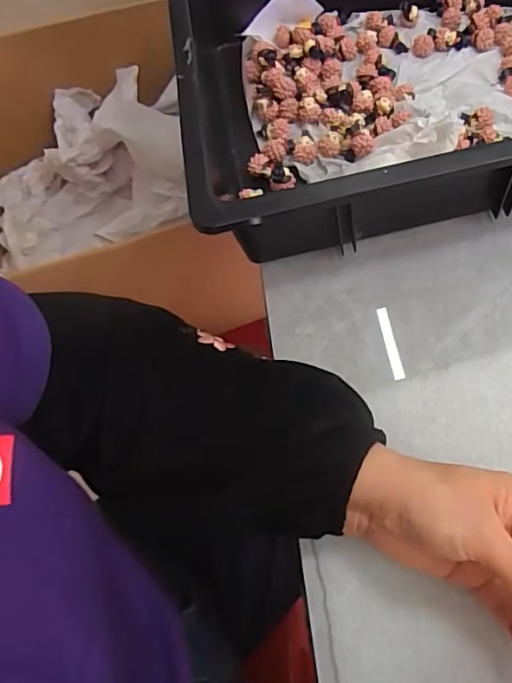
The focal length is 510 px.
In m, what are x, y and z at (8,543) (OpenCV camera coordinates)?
(-0.092, 0.075, 0.250)

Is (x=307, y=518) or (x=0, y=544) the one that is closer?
(x=0, y=544)

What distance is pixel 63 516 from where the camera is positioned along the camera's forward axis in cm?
27.2

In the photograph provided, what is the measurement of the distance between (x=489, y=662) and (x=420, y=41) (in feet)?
1.645

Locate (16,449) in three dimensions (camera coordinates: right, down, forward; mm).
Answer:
(-97, 41, 263)

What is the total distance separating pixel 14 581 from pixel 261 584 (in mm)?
340

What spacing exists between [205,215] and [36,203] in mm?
540

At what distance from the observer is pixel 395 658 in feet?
0.982

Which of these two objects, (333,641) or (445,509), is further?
(333,641)

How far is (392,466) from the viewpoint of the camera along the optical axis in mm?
275

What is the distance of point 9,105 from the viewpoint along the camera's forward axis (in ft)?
2.498

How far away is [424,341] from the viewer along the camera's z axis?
1.162 ft

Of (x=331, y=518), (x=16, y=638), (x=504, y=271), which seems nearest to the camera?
(x=16, y=638)

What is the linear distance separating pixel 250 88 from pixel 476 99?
21.7 cm

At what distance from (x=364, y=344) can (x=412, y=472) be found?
0.116m

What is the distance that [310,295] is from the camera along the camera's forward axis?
1.275 feet

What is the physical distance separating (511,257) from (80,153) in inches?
22.54

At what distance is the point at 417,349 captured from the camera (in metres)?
0.354

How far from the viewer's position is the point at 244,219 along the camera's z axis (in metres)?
0.317

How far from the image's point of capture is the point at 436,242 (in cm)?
38.3

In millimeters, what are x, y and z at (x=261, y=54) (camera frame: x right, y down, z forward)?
(8, -274, 448)

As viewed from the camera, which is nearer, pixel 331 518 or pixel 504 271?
pixel 331 518

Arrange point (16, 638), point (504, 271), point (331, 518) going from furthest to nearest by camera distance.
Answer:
point (504, 271) → point (331, 518) → point (16, 638)
